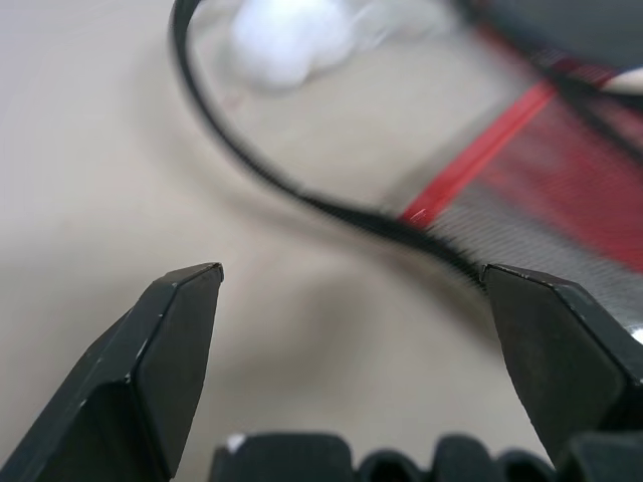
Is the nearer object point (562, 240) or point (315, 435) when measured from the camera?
point (315, 435)

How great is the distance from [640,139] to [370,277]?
0.14m

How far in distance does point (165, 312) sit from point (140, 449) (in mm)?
22

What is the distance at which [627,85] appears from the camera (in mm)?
192

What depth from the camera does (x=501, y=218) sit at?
15.7cm

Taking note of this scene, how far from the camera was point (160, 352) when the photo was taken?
0.07m

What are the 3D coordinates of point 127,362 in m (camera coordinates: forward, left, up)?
(0.060, 0.030, -0.018)

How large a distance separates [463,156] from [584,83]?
0.286ft

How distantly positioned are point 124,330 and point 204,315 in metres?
0.03

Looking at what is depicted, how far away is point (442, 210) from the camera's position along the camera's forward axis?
0.15 metres

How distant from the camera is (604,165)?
176 millimetres

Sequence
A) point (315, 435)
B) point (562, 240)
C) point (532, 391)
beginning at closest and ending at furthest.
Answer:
point (315, 435), point (532, 391), point (562, 240)

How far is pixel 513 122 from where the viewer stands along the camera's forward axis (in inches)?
7.23

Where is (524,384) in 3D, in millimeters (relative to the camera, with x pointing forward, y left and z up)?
(82, -43, -30)

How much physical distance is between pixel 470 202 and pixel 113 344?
136 mm

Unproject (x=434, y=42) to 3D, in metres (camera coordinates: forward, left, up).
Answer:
(0.226, -0.065, 0.115)

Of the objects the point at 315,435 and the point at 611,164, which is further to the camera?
the point at 611,164

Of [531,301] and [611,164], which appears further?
[611,164]

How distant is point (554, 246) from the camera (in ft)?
0.51

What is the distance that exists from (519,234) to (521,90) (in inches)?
3.87

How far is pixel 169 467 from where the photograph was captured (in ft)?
0.22

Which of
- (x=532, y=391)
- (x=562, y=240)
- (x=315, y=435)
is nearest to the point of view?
(x=315, y=435)

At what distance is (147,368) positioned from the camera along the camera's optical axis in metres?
0.06
